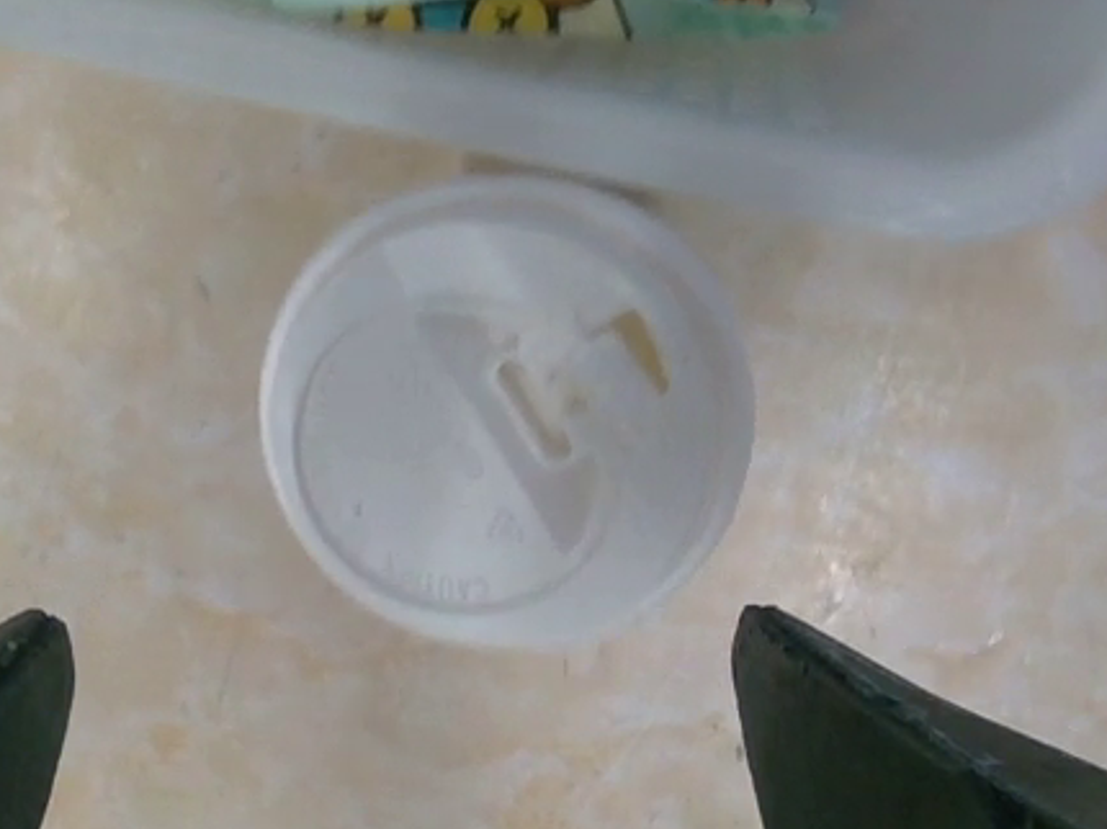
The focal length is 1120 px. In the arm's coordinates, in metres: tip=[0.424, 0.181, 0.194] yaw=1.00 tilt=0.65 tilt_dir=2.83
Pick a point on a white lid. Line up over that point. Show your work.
White lid: at (508, 392)
Where the gripper would land: (465, 514)
Error right in the picture ≈ 0.007 m
Error up in the picture ≈ 0.024 m
Picture right, in the arm's axes = (cos(yaw), sin(yaw)) = (cos(1.00), sin(1.00)) = (0.540, 0.841)
Picture up, in the arm's axes = (-sin(yaw), cos(yaw)) = (-0.841, 0.540)
Move = error right × picture right + error up × picture up = 0.007 × (0.540, 0.841) + 0.024 × (-0.841, 0.540) = (-0.016, 0.019) m
New position = tip + move = (0.424, 0.181) + (-0.016, 0.019) = (0.408, 0.200) m
Distance to move = √((-0.016)² + 0.019²) = 0.025 m
Lined up before the move (within 0.02 m)? 0.025 ≥ 0.02, so no
